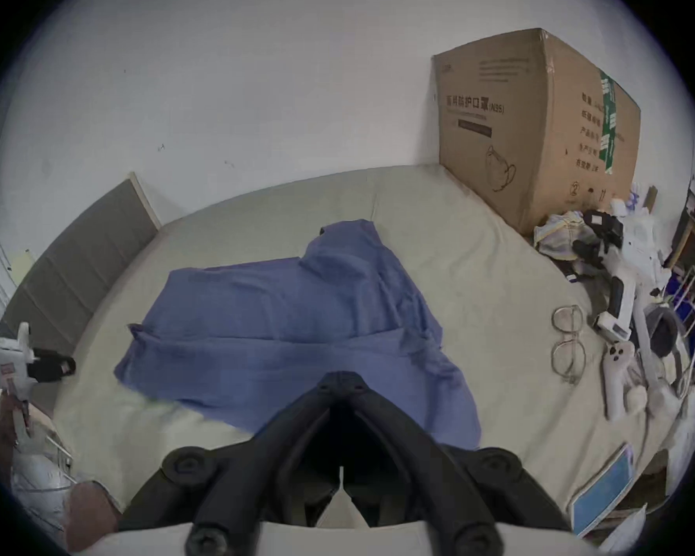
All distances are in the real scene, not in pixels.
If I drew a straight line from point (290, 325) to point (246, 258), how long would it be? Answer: 10.1 in
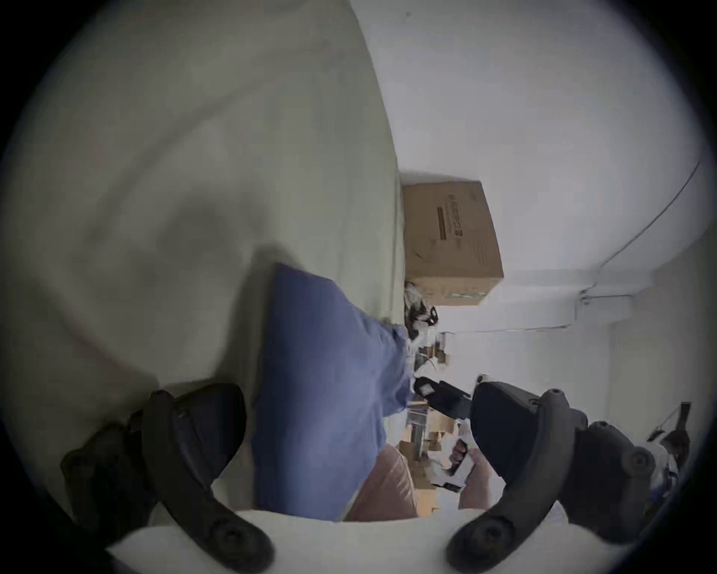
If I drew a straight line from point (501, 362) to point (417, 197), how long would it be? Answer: 127.5 in
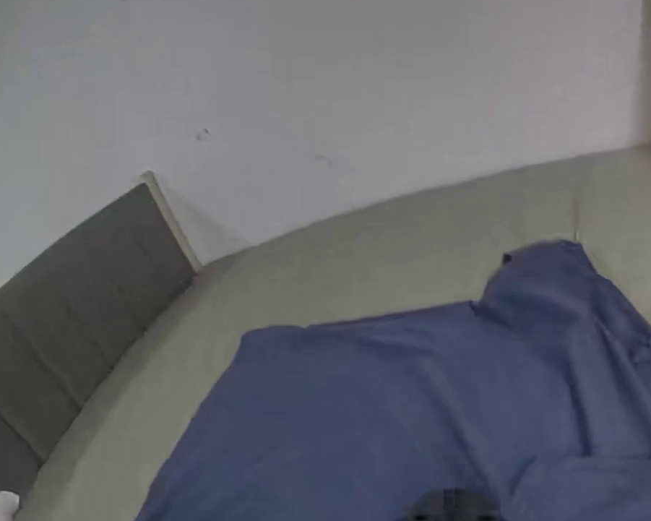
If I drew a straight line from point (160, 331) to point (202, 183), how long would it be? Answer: 19.2 in
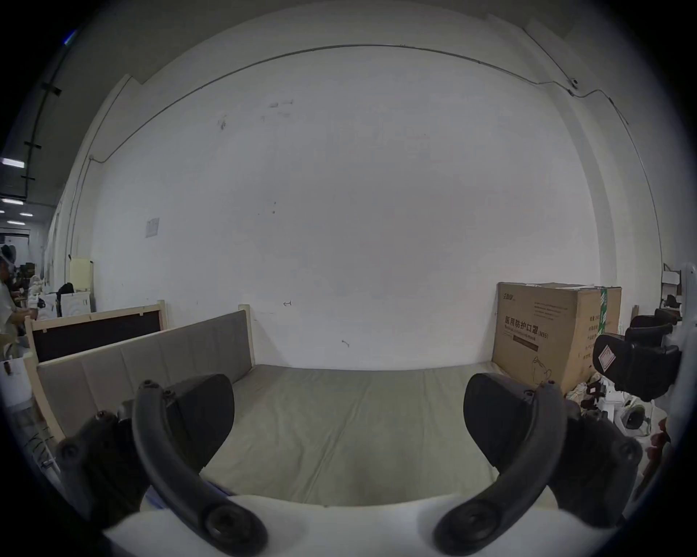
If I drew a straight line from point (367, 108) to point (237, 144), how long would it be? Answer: 37.7 in
